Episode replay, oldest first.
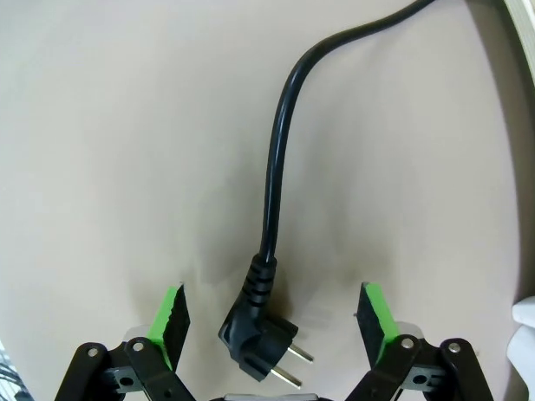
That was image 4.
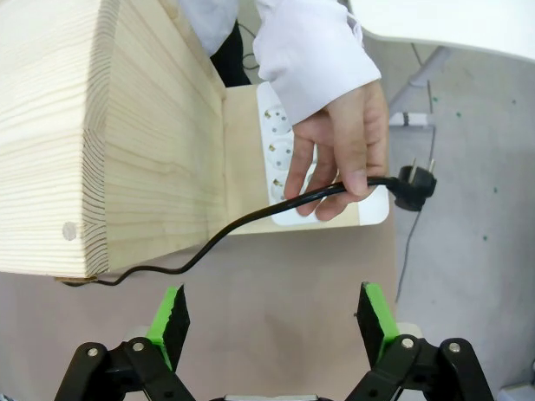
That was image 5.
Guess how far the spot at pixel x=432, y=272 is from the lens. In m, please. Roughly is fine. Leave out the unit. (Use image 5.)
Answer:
1.29
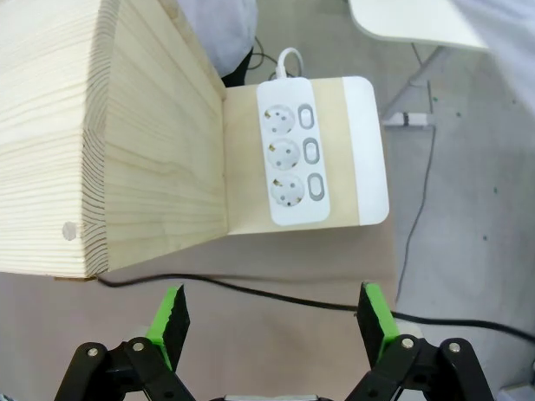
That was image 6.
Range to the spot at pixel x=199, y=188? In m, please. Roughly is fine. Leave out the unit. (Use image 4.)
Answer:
0.16
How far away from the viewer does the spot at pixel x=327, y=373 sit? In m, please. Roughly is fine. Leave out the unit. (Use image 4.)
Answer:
0.18
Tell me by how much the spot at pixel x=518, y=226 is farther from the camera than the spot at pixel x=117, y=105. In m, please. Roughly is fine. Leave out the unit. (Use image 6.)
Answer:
1.12
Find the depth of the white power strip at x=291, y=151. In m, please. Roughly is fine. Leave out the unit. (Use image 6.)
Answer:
0.36
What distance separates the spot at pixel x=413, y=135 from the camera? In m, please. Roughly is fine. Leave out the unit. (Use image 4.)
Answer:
0.16
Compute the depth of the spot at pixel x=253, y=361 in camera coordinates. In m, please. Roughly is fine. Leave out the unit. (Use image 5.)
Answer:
0.44
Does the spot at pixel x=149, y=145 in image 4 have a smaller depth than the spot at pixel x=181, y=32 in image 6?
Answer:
yes
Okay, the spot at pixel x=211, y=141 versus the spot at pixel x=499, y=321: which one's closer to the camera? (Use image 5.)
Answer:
spot at pixel x=211, y=141
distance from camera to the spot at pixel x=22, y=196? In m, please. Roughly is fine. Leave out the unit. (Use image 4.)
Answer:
0.16
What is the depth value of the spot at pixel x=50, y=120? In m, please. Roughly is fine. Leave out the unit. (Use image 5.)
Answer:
0.12
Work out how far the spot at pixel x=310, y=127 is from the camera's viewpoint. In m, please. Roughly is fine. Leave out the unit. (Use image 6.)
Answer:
0.36
